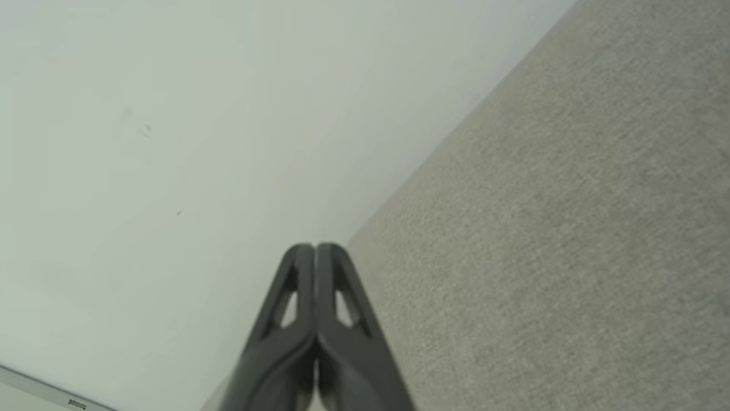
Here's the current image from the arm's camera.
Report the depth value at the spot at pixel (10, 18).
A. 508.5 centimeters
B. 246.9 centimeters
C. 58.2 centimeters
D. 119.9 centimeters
C

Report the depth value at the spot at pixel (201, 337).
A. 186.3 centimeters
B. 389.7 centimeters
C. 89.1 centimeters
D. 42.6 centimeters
C

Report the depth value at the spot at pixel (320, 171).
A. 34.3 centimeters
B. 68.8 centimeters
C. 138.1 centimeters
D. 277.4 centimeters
B

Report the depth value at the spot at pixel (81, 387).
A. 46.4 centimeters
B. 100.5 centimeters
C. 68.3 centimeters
B

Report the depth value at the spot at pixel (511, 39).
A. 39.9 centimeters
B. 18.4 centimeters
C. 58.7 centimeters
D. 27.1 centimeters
C

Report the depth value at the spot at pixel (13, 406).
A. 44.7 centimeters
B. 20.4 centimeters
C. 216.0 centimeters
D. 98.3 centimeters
D

